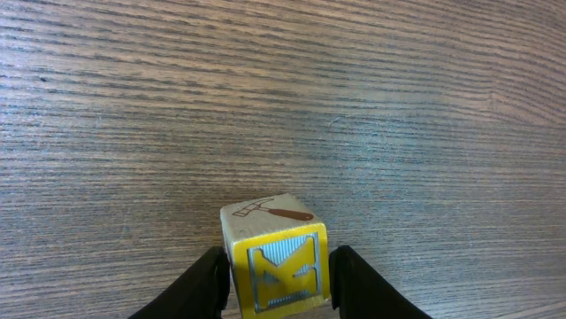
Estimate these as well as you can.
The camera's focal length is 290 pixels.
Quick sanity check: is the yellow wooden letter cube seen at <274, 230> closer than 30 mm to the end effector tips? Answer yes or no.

yes

